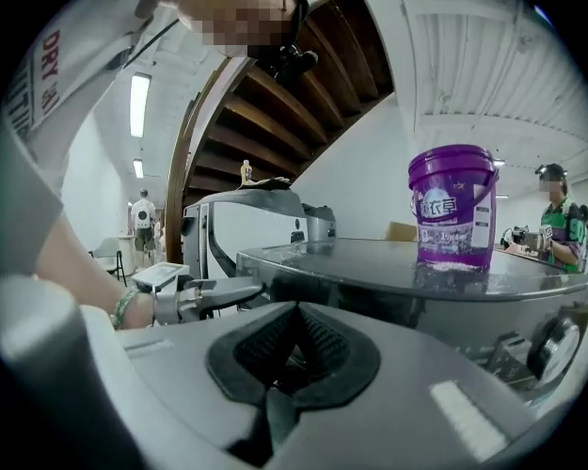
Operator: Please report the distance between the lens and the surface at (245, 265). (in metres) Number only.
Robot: 0.252
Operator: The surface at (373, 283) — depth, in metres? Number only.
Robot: 0.111
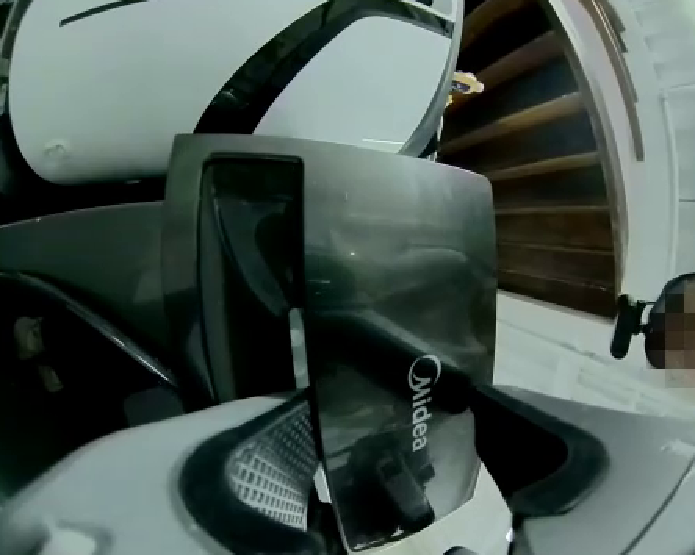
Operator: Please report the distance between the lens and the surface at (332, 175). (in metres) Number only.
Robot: 0.083
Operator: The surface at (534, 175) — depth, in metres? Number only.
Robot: 1.052
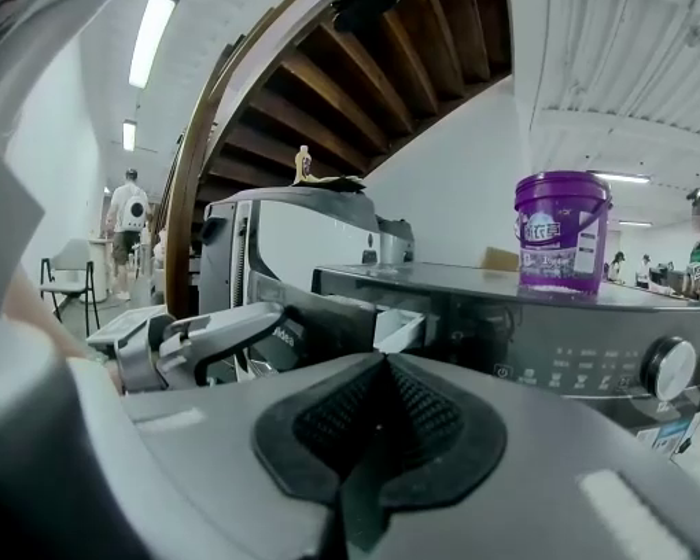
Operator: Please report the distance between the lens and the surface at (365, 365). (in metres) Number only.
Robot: 0.100
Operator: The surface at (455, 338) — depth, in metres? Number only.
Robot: 0.199
